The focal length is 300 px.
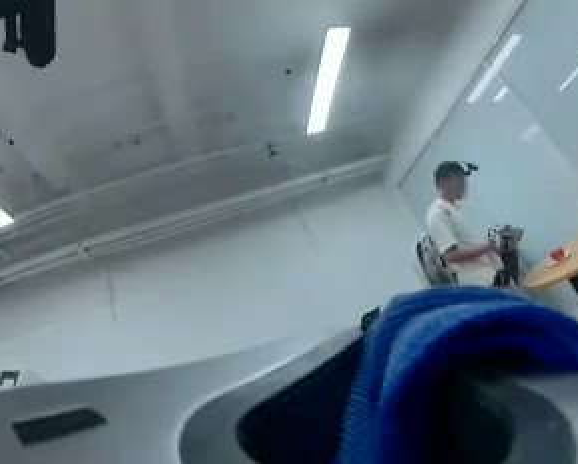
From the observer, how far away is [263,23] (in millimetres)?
2595

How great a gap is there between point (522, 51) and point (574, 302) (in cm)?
218.2

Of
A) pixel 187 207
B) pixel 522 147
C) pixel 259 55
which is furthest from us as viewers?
pixel 187 207

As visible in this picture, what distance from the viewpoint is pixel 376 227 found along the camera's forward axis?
152.51 inches

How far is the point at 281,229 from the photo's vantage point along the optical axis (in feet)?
12.736

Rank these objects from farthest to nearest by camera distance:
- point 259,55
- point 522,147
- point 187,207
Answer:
point 187,207, point 259,55, point 522,147

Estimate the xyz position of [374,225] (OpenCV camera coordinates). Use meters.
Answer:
(1.106, -0.062, 3.893)

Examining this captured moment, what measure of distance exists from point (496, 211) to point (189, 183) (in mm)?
3579

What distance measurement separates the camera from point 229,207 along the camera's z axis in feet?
11.384

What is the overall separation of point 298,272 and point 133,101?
2.570 m

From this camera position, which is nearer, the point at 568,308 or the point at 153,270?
the point at 568,308

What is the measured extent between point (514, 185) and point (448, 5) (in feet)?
6.031

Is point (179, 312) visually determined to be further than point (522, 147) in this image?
Yes

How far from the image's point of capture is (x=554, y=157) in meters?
1.618

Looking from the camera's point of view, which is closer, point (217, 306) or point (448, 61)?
point (448, 61)

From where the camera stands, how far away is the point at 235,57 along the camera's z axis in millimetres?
2889

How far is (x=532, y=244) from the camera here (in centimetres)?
208.2

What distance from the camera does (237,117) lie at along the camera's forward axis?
3659 millimetres

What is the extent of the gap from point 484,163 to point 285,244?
8.048 ft

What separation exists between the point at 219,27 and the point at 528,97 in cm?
281.2

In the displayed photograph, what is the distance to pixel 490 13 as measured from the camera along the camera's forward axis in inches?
65.59

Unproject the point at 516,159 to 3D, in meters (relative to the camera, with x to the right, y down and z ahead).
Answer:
(1.855, -0.560, 1.965)

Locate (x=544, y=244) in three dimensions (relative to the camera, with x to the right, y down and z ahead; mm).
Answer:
(2107, 188, 1962)
